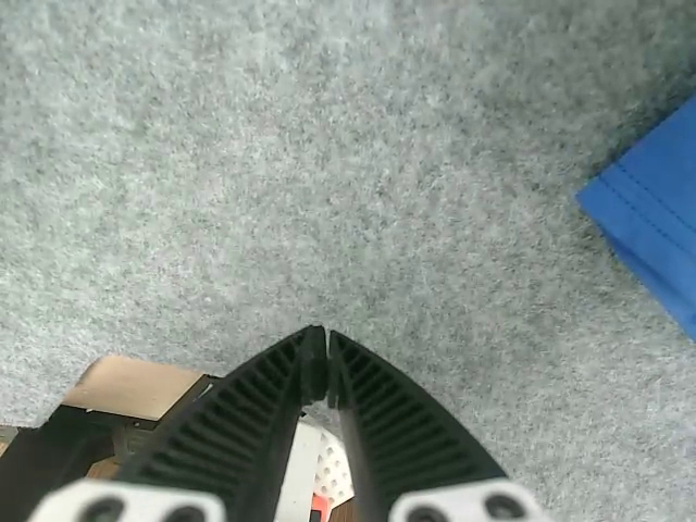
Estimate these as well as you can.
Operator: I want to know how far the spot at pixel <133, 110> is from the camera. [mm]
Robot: 174 millimeters
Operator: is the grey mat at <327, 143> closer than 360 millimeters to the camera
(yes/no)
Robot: yes
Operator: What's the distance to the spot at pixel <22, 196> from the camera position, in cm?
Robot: 19.6 centimeters
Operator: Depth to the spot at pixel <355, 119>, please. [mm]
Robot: 170 millimeters
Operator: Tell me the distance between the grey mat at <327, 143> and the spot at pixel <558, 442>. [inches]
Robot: 7.0 inches
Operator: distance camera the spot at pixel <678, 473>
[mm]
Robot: 251 millimeters
